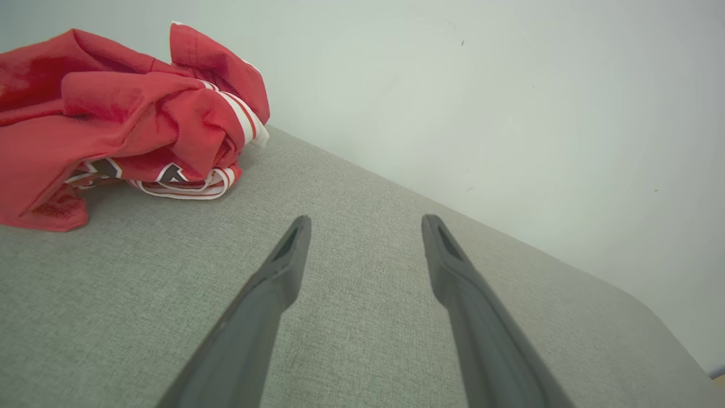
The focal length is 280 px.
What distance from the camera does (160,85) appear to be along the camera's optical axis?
0.595 ft

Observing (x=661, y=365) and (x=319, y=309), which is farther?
(x=661, y=365)

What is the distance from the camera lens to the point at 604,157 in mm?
592

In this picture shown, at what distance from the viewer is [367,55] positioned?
53.8cm

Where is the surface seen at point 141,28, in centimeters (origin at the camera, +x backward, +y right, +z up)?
(-54.3, -45.7, 39.3)

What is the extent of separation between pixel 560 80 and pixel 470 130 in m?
0.189

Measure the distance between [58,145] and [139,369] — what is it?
145mm

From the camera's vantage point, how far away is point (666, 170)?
592 mm

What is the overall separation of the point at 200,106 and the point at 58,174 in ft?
0.318

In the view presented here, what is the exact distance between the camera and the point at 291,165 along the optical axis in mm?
379

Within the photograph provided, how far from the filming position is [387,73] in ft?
1.809

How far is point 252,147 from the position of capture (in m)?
0.378

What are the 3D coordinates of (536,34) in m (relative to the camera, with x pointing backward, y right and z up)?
(-0.496, 0.323, 0.341)

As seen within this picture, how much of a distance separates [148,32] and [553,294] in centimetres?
89.2

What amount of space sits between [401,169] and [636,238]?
63.6 centimetres

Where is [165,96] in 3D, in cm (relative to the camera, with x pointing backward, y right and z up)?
(-18.6, -13.6, 8.4)

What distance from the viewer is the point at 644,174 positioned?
60.2 cm

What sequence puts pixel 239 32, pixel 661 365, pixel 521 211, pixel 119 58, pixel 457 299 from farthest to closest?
1. pixel 521 211
2. pixel 239 32
3. pixel 661 365
4. pixel 119 58
5. pixel 457 299

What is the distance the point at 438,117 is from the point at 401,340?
49.0 cm

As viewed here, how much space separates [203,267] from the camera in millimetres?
211

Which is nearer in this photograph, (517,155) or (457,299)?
(457,299)

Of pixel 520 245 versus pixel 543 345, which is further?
pixel 520 245

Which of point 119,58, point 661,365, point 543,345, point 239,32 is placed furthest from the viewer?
point 239,32
